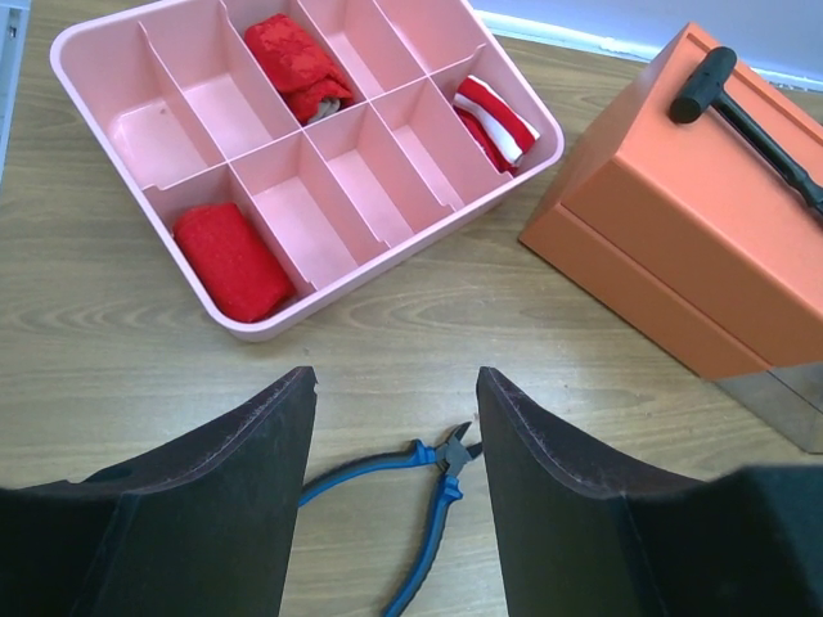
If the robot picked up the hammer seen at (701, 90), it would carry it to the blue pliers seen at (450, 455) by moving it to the left in the frame.
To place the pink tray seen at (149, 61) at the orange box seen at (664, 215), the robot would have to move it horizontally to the right in the image.
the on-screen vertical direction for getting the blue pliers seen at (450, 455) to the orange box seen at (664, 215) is up
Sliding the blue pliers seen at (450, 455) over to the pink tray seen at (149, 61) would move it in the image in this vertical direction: up.
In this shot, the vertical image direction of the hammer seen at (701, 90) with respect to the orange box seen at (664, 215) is up.
